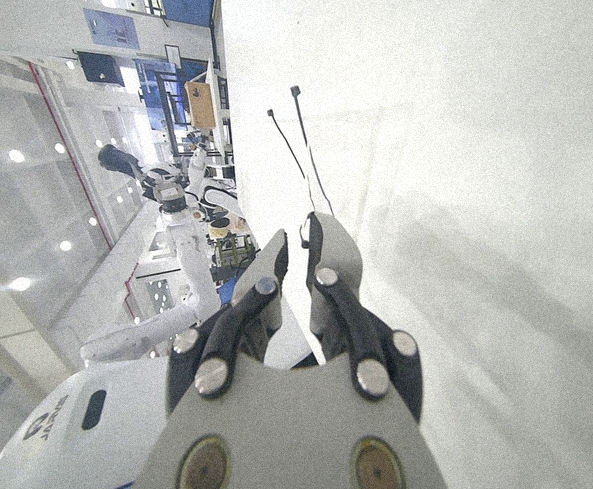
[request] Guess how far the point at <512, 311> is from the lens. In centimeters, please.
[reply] 7.2
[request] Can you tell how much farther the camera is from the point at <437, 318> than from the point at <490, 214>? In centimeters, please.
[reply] 2.5
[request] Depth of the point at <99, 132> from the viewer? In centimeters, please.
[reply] 421.0
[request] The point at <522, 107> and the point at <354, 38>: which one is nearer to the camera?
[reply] point at <522, 107>
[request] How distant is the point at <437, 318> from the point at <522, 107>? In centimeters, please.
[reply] 8.8
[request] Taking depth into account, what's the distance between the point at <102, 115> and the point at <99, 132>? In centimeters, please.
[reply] 34.4
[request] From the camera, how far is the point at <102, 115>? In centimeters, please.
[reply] 415.2
